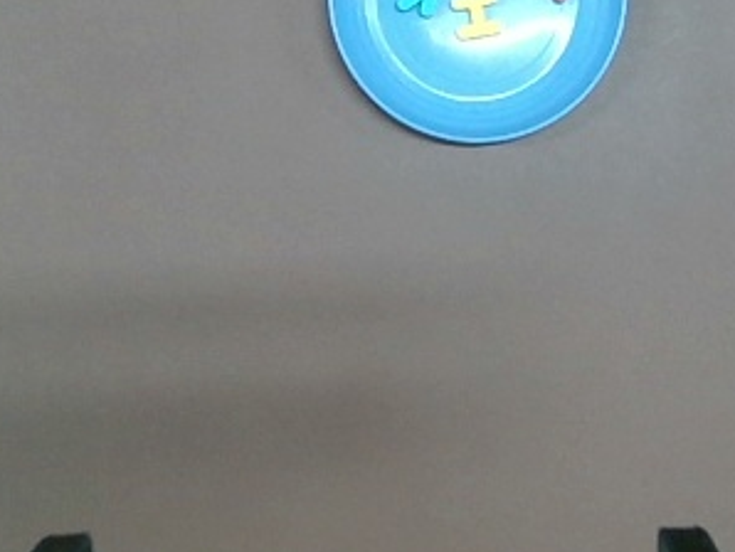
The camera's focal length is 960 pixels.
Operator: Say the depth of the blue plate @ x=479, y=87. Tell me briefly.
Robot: Looks like 0.637 meters.
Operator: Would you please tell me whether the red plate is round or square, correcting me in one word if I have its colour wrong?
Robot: Blue
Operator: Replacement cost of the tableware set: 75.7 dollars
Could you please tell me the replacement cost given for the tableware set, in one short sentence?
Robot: The replacement cost is 75.7 dollars.
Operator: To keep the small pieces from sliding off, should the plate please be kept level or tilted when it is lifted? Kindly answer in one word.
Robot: Level
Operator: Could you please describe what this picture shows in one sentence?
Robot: A blue plate holding a few small colourful pieces, including a yellow one and a teal one, sits on a plain grey-brown surface, with two dark gripper tips at the bottom edge.
